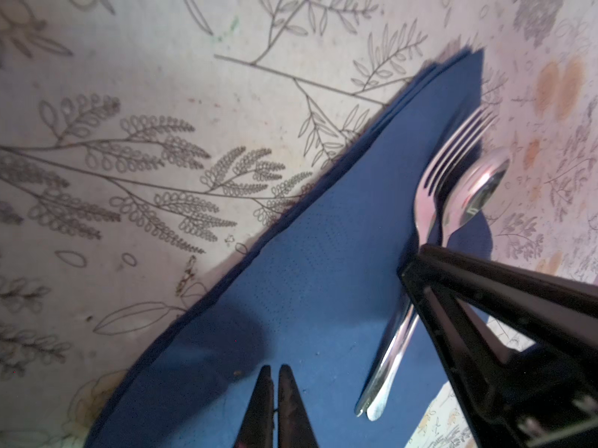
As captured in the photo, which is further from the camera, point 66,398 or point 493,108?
point 493,108

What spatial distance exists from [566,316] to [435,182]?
6.8cm

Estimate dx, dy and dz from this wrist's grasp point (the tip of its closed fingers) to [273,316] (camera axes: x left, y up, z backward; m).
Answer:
(0.001, 0.020, -0.007)

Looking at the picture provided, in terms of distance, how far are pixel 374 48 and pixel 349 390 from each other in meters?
0.152

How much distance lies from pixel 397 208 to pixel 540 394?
0.080 m

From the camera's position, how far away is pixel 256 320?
9.4cm

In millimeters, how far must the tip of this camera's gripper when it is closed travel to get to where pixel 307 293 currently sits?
33

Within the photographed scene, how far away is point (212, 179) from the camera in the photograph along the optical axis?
7.7cm

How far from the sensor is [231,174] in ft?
0.263

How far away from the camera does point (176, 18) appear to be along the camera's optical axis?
0.209 feet

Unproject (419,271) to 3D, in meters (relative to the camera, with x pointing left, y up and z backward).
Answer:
(-0.058, -0.022, -0.128)

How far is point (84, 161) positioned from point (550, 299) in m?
0.166

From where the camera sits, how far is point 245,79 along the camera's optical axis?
0.076 m

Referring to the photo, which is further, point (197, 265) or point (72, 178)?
point (197, 265)

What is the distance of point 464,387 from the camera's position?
0.114 metres

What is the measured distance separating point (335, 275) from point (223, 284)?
1.98 inches

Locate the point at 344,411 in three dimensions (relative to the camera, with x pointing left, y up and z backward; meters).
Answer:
(-0.025, -0.099, -0.139)

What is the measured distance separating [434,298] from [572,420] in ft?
0.172

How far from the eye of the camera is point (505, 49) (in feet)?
0.484

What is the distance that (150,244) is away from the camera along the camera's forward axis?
7.1 centimetres

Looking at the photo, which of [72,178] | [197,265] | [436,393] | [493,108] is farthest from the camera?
[436,393]

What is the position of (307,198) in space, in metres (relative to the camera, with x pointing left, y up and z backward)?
(-0.003, 0.009, -0.097)

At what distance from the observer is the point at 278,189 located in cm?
9.1

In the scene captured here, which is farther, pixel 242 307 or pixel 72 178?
pixel 242 307

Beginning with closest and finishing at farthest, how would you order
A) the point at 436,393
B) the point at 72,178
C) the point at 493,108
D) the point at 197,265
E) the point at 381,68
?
the point at 72,178, the point at 197,265, the point at 381,68, the point at 493,108, the point at 436,393

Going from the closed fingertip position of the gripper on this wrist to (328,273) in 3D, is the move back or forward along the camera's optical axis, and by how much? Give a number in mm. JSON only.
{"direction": "forward", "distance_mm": 19}

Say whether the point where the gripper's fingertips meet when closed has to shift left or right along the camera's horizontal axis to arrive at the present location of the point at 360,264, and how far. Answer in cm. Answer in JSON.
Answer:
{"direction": "right", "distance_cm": 3.8}
